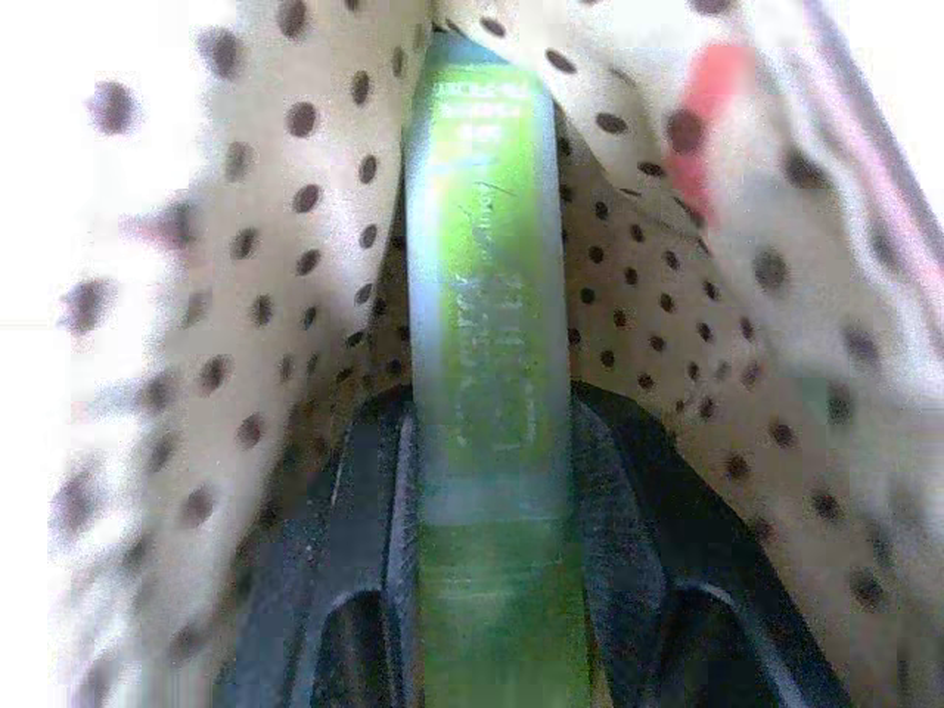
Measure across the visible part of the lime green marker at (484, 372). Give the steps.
Real size ~ 2.2 cm
Edge pixels: (413, 377), (567, 367)
Apparent size = sqrt((567 - 413)**2 + (377 - 367)**2) = 154 px
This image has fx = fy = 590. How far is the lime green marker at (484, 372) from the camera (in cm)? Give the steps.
Depth = focal length * real size / apparent size = 590 * 2.2 / 154 = 8.4 cm
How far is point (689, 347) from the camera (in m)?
0.103
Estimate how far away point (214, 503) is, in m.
0.071
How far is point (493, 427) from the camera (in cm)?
8.1
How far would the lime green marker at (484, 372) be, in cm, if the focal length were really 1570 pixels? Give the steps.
Depth = focal length * real size / apparent size = 1570 * 2.2 / 154 = 22.4 cm
